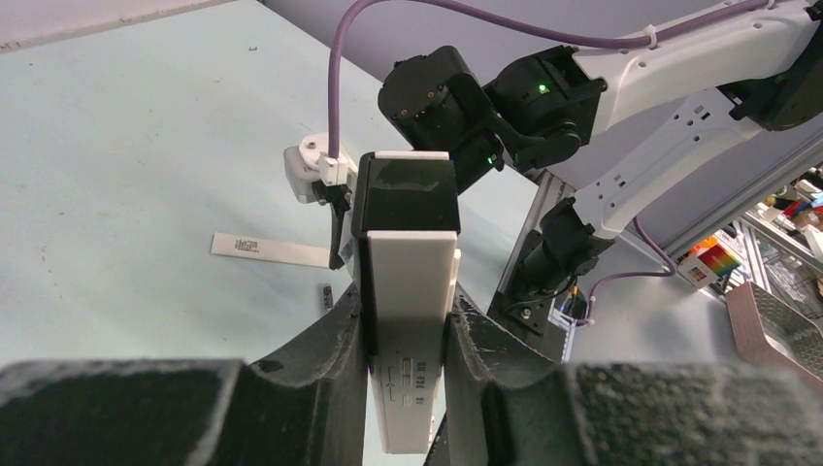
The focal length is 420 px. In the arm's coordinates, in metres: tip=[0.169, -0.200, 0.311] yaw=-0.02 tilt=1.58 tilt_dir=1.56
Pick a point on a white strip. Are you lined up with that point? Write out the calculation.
White strip: at (230, 245)
Going straight down, the gripper lands: below the picture
Error right in the picture: about -0.104 m
Error up in the picture: about 0.223 m
Picture right, in the arm's axes = (cos(yaw), sin(yaw)) = (cos(-0.02), sin(-0.02)) = (1.000, -0.020)
Picture up, in the arm's axes = (-sin(yaw), cos(yaw)) = (0.020, 1.000)
Move = error right * picture right + error up * picture up = -0.104 * (1.000, -0.020) + 0.223 * (0.020, 1.000) = (-0.100, 0.225) m
Goal = tip + move = (0.169, -0.200) + (-0.100, 0.225) = (0.069, 0.025) m
Distance to move = sqrt((-0.100)^2 + 0.225^2) = 0.246 m
Lined up (within 0.02 m)? 0.246 >= 0.02, so no
